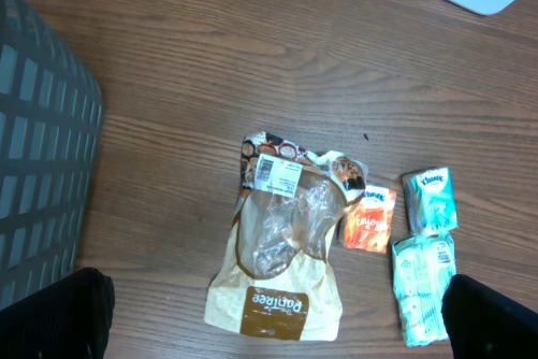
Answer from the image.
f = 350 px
Prompt: the white barcode label seen at (277, 174), width
Give it in cm. Format: JSON
Response: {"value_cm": 4.7}

